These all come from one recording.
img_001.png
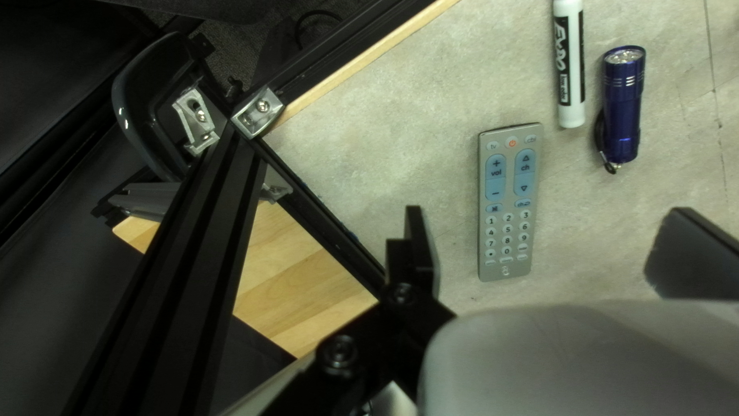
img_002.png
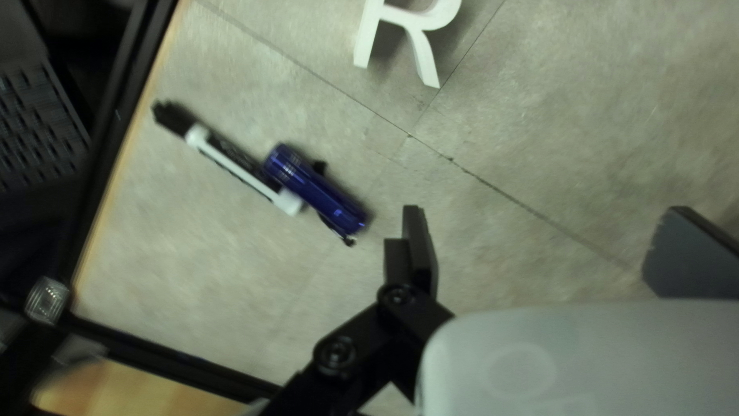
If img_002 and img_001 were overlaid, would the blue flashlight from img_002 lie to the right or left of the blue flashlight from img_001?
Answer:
left
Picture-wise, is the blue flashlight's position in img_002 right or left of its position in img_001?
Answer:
left
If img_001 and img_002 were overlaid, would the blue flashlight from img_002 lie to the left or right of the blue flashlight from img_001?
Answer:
left
